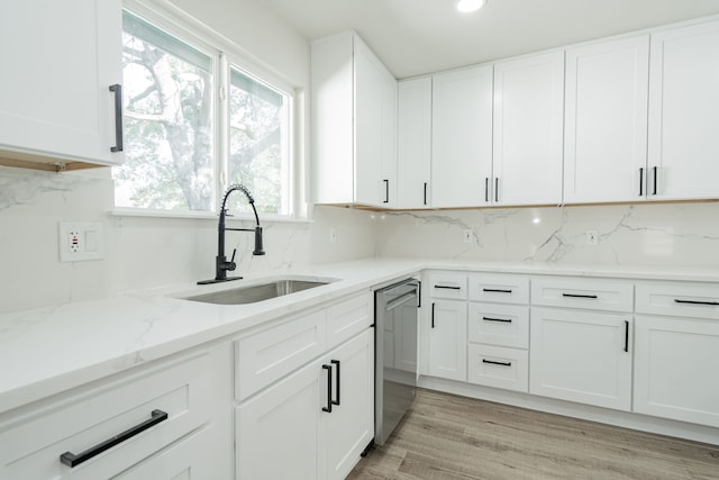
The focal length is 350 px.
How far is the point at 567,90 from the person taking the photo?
95.1 inches

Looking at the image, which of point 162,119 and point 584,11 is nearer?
point 162,119

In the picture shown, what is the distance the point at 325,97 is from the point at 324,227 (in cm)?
89

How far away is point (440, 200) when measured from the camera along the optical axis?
2.81m

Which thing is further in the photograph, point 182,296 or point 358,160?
point 358,160

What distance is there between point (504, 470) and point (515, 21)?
2507 millimetres

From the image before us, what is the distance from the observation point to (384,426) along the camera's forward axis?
6.00ft

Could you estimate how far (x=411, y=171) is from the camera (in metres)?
2.91

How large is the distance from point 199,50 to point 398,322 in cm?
172

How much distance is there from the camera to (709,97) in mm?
2096

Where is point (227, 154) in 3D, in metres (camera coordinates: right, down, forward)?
(-0.67, -0.43, 1.77)

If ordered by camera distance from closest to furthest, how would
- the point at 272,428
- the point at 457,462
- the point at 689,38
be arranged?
the point at 272,428 → the point at 457,462 → the point at 689,38

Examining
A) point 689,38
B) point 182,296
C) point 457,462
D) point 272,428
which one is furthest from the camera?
point 689,38

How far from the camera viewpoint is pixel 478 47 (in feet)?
7.95

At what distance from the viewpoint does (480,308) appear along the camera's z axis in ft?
7.84

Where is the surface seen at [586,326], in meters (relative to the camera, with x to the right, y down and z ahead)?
(1.39, 0.53, 2.13)

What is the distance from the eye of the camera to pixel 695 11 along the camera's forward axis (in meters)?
2.05

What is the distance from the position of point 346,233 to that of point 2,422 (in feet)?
7.83

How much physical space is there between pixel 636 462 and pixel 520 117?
218 cm

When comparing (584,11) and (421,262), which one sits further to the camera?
(421,262)

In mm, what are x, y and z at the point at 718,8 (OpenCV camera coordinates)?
(2085, -1344, 2020)

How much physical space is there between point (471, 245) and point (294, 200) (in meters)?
1.58

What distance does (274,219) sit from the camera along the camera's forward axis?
203cm
